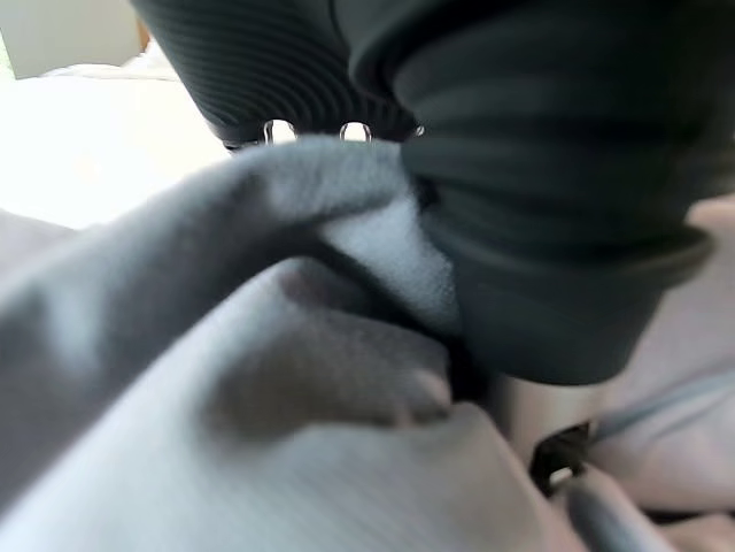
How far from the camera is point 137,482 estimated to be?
6.0 cm

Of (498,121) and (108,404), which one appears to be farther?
(108,404)

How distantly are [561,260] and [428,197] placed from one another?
2.5 cm

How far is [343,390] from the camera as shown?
0.065 meters

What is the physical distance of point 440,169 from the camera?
6.0 centimetres

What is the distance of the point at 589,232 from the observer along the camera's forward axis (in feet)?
0.186

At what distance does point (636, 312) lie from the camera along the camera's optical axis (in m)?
0.062

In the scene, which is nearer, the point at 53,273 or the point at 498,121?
the point at 498,121

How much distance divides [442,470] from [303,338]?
0.109 feet

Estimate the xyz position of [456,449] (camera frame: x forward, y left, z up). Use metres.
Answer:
(0.064, -0.014, -0.027)

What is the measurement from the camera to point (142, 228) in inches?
2.81

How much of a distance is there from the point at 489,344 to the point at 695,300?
0.232 feet

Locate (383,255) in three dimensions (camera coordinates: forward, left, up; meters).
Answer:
(0.069, -0.001, 0.008)

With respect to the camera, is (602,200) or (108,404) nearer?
(602,200)

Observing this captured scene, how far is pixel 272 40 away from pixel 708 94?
7.0 cm

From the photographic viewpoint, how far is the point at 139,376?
7.5 cm

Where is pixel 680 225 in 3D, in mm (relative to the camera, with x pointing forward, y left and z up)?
(57, -48, 11)

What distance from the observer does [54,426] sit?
7.4 centimetres

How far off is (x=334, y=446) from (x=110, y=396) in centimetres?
5.0

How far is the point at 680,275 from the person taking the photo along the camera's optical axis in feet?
0.191
